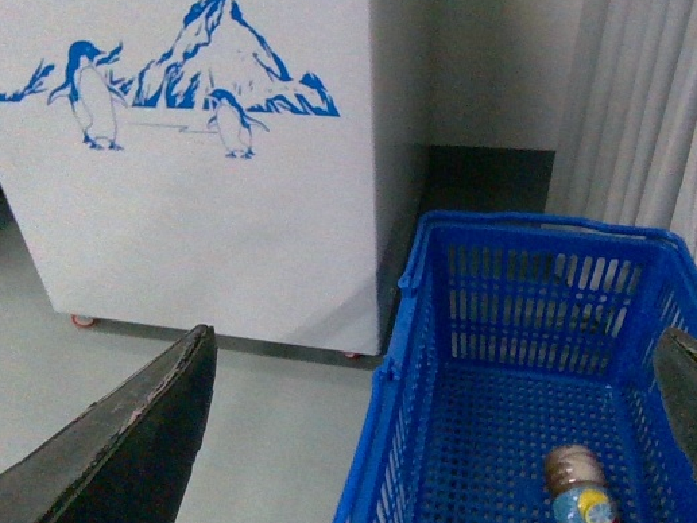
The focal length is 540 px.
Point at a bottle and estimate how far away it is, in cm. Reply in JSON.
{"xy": [585, 515], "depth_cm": 54.4}
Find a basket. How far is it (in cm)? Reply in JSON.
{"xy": [531, 320], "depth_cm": 71.0}
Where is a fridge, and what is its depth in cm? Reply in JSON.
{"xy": [193, 74], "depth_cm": 56.4}
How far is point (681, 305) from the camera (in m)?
0.490
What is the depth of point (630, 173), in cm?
73.2
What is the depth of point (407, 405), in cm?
55.1
